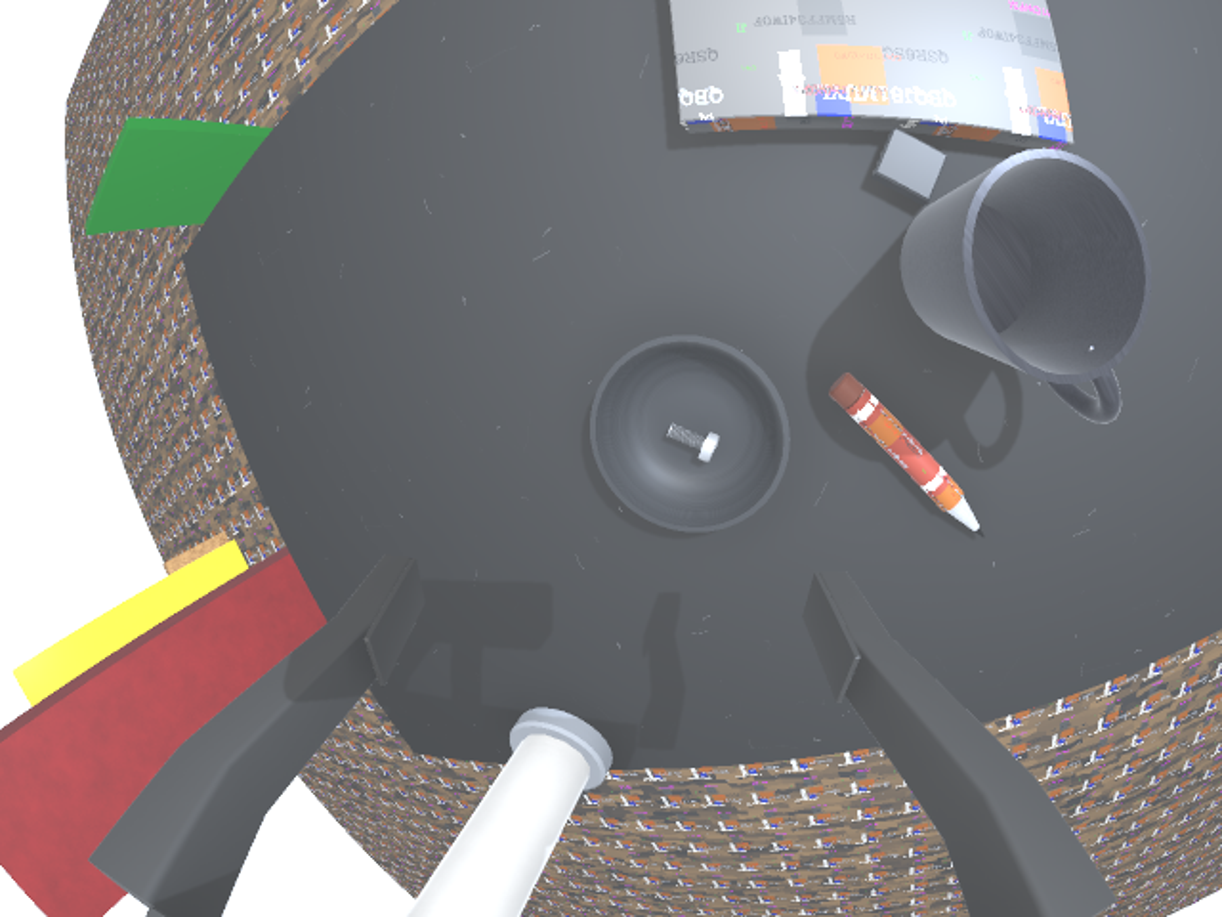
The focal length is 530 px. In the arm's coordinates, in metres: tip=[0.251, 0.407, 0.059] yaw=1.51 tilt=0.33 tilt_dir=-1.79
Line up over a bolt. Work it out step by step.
Bolt: at (695, 442)
Going straight down, the gripper lands at: (715, 429)
Gap right in the image: about -0.009 m
Gap up in the image: about -0.006 m
Image right, in the arm's axes = (cos(yaw), sin(yaw)) = (cos(1.51), sin(1.51)) = (0.061, 0.998)
Image up, in the arm's axes = (-sin(yaw), cos(yaw)) = (-0.998, 0.061)
Move = gap right * image right + gap up * image up = -0.009 * (0.061, 0.998) + (-0.006) * (-0.998, 0.061) = (0.005, -0.009) m
Target = tip + move = (0.251, 0.407) + (0.005, -0.009) = (0.256, 0.398) m
Distance to move = sqrt(0.005^2 + (-0.009)^2) = 0.010 m
Lined up already (within 0.02 m)? 0.010 < 0.02, so yes
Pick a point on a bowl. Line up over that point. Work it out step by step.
Bowl: at (699, 405)
Going straight down, the gripper lands at: (715, 429)
Gap right in the image: about -0.010 m
Gap up in the image: about 0.011 m
Image right, in the arm's axes = (cos(yaw), sin(yaw)) = (cos(1.51), sin(1.51)) = (0.061, 0.998)
Image up, in the arm's axes = (-sin(yaw), cos(yaw)) = (-0.998, 0.061)
Move = gap right * image right + gap up * image up = -0.010 * (0.061, 0.998) + 0.011 * (-0.998, 0.061) = (-0.012, -0.009) m
Target = tip + move = (0.251, 0.407) + (-0.012, -0.009) = (0.239, 0.398) m
Distance to move = sqrt((-0.012)^2 + (-0.009)^2) = 0.015 m
Lined up already (within 0.02 m)? 0.015 < 0.02, so yes
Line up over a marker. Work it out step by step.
Marker: at (902, 447)
Going straight down, the gripper lands at: (715, 429)
Gap right in the image: about 0.097 m
Gap up in the image: about 0.009 m (as if seen from straight overhead; perspective puts the point's pixel below the landing spot)
Image right, in the arm's axes = (cos(yaw), sin(yaw)) = (cos(1.51), sin(1.51)) = (0.061, 0.998)
Image up, in the arm's axes = (-sin(yaw), cos(yaw)) = (-0.998, 0.061)
Move = gap right * image right + gap up * image up = 0.097 * (0.061, 0.998) + 0.009 * (-0.998, 0.061) = (-0.003, 0.097) m
Target = tip + move = (0.251, 0.407) + (-0.003, 0.097) = (0.248, 0.504) m
Distance to move = sqrt((-0.003)^2 + 0.097^2) = 0.097 m
Lined up already (within 0.02 m)? 0.097 >= 0.02, so no
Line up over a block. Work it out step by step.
Block: at (909, 167)
Going straight down, the gripper lands at: (715, 429)
Gap right in the image: about 0.085 m
Gap up in the image: about 0.143 m
Image right, in the arm's axes = (cos(yaw), sin(yaw)) = (cos(1.51), sin(1.51)) = (0.061, 0.998)
Image up, in the arm's axes = (-sin(yaw), cos(yaw)) = (-0.998, 0.061)
Move = gap right * image right + gap up * image up = 0.085 * (0.061, 0.998) + 0.143 * (-0.998, 0.061) = (-0.138, 0.094) m
Target = tip + move = (0.251, 0.407) + (-0.138, 0.094) = (0.113, 0.501) m
Distance to move = sqrt((-0.138)^2 + 0.094^2) = 0.167 m
Lined up already (within 0.02 m)? 0.167 >= 0.02, so no
